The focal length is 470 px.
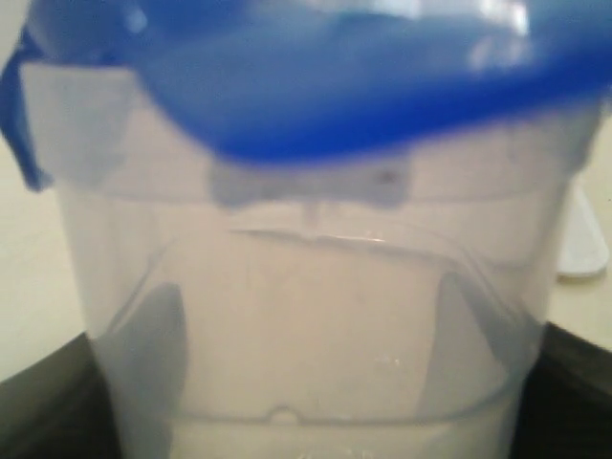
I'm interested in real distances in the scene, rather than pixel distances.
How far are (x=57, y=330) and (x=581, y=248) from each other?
0.313 meters

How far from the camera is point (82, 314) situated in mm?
258

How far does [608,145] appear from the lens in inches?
16.44

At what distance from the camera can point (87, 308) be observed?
261 millimetres

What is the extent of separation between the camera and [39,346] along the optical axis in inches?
9.45

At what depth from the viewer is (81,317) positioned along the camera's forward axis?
10.08 inches

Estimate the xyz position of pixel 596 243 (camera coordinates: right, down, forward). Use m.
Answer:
(0.188, 0.023, 0.306)

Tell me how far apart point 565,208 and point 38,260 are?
14.06 inches

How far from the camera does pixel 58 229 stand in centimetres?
32.2

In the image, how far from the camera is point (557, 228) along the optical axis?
0.328 meters

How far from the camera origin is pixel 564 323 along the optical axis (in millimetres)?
255

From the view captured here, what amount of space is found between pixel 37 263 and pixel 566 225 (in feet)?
1.131

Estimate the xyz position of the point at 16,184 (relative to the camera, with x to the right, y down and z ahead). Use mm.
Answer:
(-221, -19, 365)

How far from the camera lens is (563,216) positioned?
337mm

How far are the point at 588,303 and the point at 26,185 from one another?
391mm

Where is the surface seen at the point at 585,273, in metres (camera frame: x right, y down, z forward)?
(0.167, 0.039, 0.283)

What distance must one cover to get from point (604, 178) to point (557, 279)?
0.465ft
